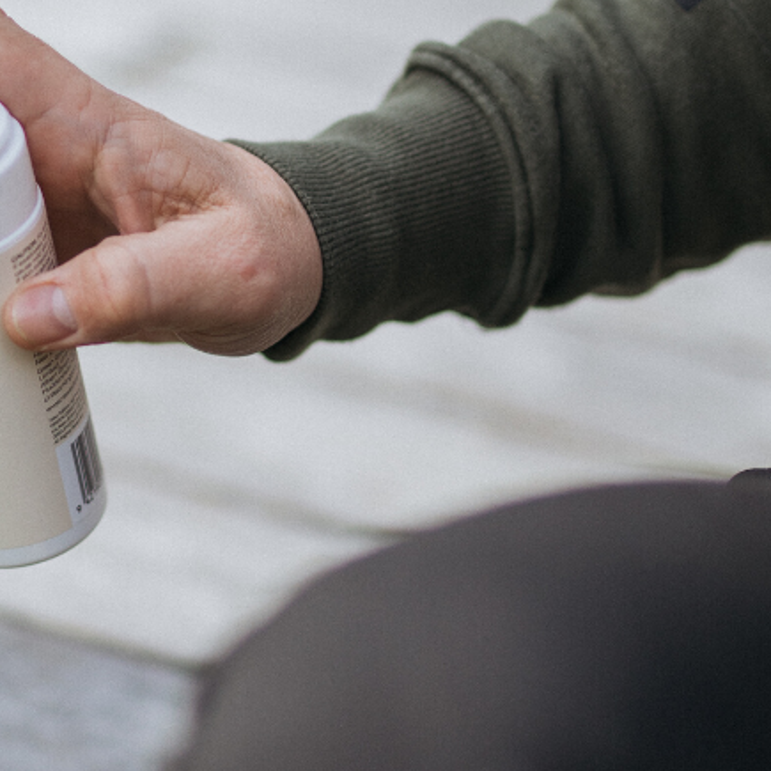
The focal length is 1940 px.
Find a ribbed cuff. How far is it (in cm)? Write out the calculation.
Location: (403, 211)
Edge pixels: (293, 357), (459, 91)
Size in pixels = √((459 − 293)² + (357 − 91)²) = 314 px
Real size ≈ 9.6 cm
Depth = focal length × real size ÷ size in pixels = 1940 × 9.6 ÷ 314 = 59.3 cm
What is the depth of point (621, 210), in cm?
60.6
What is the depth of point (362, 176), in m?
0.580
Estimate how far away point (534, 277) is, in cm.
60.6
